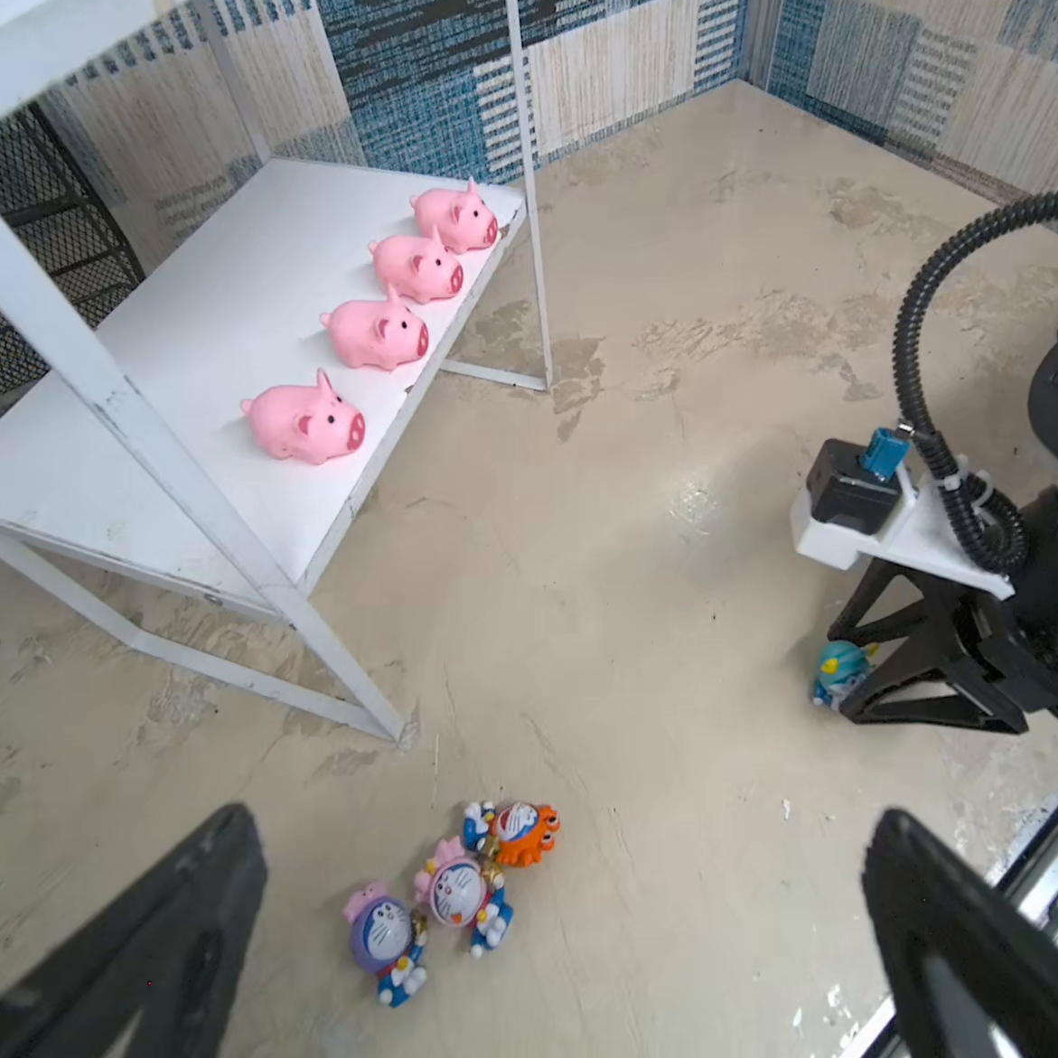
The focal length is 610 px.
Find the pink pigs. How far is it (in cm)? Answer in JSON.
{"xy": [306, 423], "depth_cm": 25.9}
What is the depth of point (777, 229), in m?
0.64
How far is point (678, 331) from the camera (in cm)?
55.9
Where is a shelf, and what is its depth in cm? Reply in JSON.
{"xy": [189, 351], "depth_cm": 32.5}
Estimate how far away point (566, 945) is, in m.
0.31
